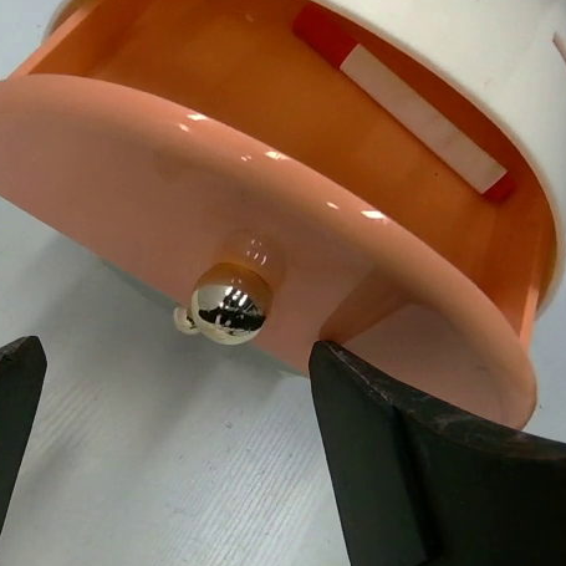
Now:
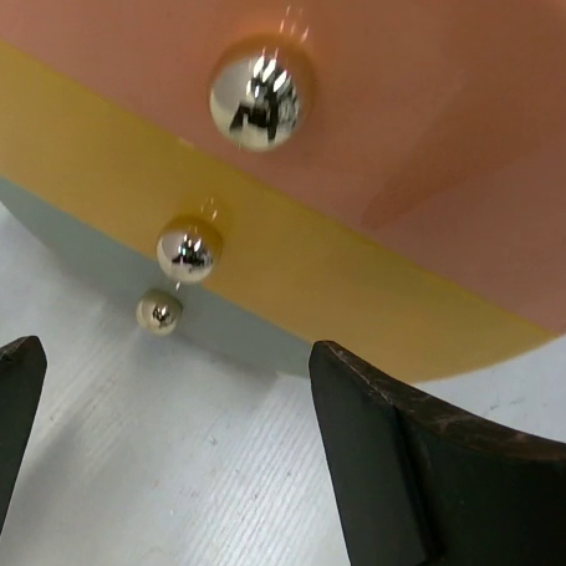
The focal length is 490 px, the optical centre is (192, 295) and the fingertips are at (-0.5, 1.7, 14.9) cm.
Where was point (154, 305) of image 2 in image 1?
[187, 313]
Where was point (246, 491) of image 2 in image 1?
[255, 468]
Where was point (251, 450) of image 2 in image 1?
[260, 434]
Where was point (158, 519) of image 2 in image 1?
[181, 486]
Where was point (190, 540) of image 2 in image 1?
[208, 505]
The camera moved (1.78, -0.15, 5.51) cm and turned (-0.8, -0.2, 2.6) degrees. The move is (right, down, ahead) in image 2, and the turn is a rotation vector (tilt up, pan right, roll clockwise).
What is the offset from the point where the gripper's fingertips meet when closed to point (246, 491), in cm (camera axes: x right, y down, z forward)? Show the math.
Same point in image 1: (255, 468)
Lens distortion: small
Without the rotation = (255, 468) rotated by (0.8, 0.2, -2.6) degrees = (264, 457)
Parallax in y = 457 - 491 = -34 px
Pixels from centre = 457 - 295 = 162 px
Depth = (focal length * move down - pixels from centre * move ahead) / parallax = (490 * (-0.15) - 162 * 5.51) / (-34) = (-73.5 - 892.62) / (-34) = -966.12 / (-34) = 28.4 cm
Right of the camera = (x - centre x) * depth / focal length = (246 - 192) * 28.4 / 490 = 3.1 cm
Down from the camera = (y - centre y) * depth / focal length = (491 - 295) * 28.4 / 490 = 11.4 cm
From the fingertips = (right, down, depth) - fingertips = (3.1, 11.4, 28.4) - (-0.5, 1.7, 14.9) = (3.6, 9.7, 13.5) cm
Between the fingers? no
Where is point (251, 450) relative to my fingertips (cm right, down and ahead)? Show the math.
Same point in image 1: (260, 434)
Lens distortion: small
Without the rotation = (260, 434) rotated by (0.8, 0.2, -2.6) degrees = (268, 423)
Parallax in y = 423 - 450 = -27 px
Pixels from centre = 423 - 295 = 128 px
Depth = (focal length * move down - pixels from centre * move ahead) / parallax = (490 * (-0.15) - 128 * 5.51) / (-27) = (-73.5 - 705.28) / (-27) = -778.78 / (-27) = 28.8 cm
Right of the camera = (x - centre x) * depth / focal length = (251 - 192) * 28.8 / 490 = 3.5 cm
Down from the camera = (y - centre y) * depth / focal length = (450 - 295) * 28.8 / 490 = 9.1 cm
From the fingertips = (right, down, depth) - fingertips = (3.5, 9.1, 28.8) - (-0.5, 1.7, 14.9) = (4.0, 7.4, 13.9) cm
Between the fingers? no
